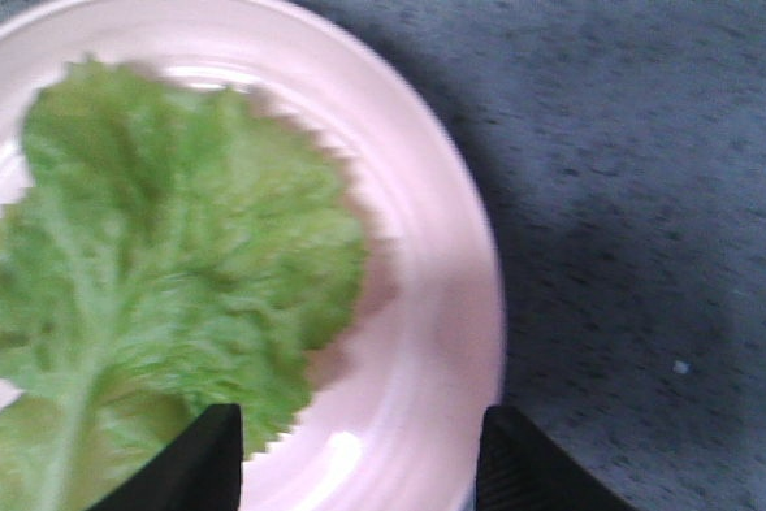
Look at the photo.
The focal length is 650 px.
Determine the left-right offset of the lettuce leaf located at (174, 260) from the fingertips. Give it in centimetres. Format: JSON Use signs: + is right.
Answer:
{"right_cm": -5}
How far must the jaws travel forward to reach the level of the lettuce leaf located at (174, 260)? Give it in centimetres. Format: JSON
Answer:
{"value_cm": 8}
